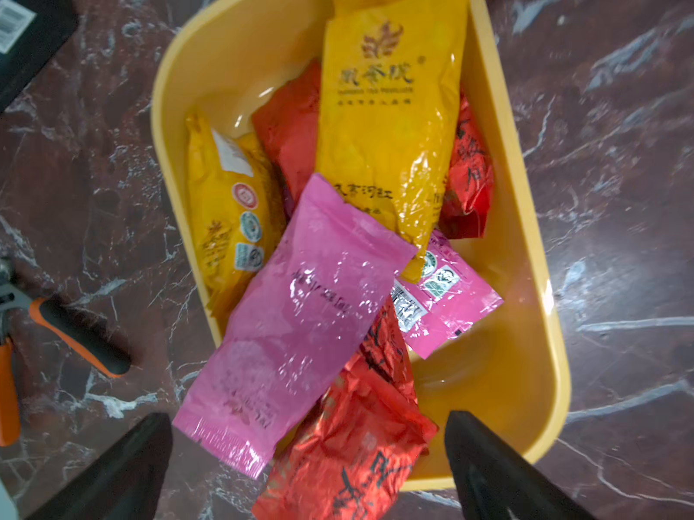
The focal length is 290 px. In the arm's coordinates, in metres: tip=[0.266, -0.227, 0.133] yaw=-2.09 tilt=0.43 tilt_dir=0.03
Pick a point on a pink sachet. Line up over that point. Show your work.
Pink sachet: at (296, 314)
Where the gripper would land: (325, 373)
Offset right in the picture ≈ -0.012 m
Offset up in the picture ≈ 0.025 m
Picture right, in the arm's axes = (cos(yaw), sin(yaw)) = (cos(-2.09), sin(-2.09)) = (-0.496, -0.868)
Picture up, in the arm's axes = (-sin(yaw), cos(yaw)) = (0.868, -0.496)
Move = offset right × picture right + offset up × picture up = -0.012 × (-0.496, -0.868) + 0.025 × (0.868, -0.496) = (0.028, -0.002) m
Target = tip + move = (0.266, -0.227) + (0.028, -0.002) = (0.294, -0.229) m
Length of the move = √(0.028² + (-0.002)²) = 0.028 m
Lined up before moving (within 0.02 m)? 0.028 ≥ 0.02, so no
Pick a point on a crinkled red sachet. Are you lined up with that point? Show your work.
Crinkled red sachet: at (352, 450)
Where the gripper would land: (325, 373)
Offset right in the picture ≈ 0.012 m
Offset up in the picture ≈ -0.035 m
Picture right, in the arm's axes = (cos(yaw), sin(yaw)) = (cos(-2.09), sin(-2.09)) = (-0.496, -0.868)
Picture up, in the arm's axes = (-sin(yaw), cos(yaw)) = (0.868, -0.496)
Move = offset right × picture right + offset up × picture up = 0.012 × (-0.496, -0.868) + (-0.035) × (0.868, -0.496) = (-0.036, 0.007) m
Target = tip + move = (0.266, -0.227) + (-0.036, 0.007) = (0.230, -0.220) m
Length of the move = √((-0.036)² + 0.007²) = 0.037 m
Lined up (within 0.02 m)? 0.037 ≥ 0.02, so no
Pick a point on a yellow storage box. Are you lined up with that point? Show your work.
Yellow storage box: at (537, 253)
Where the gripper would land: (325, 373)
Offset right in the picture ≈ 0.085 m
Offset up in the picture ≈ 0.049 m
Picture right, in the arm's axes = (cos(yaw), sin(yaw)) = (cos(-2.09), sin(-2.09)) = (-0.496, -0.868)
Picture up, in the arm's axes = (-sin(yaw), cos(yaw)) = (0.868, -0.496)
Move = offset right × picture right + offset up × picture up = 0.085 × (-0.496, -0.868) + 0.049 × (0.868, -0.496) = (0.000, -0.098) m
Target = tip + move = (0.266, -0.227) + (0.000, -0.098) = (0.266, -0.325) m
Length of the move = √(0.000² + (-0.098)²) = 0.098 m
Lined up (within 0.02 m)? 0.098 ≥ 0.02, so no
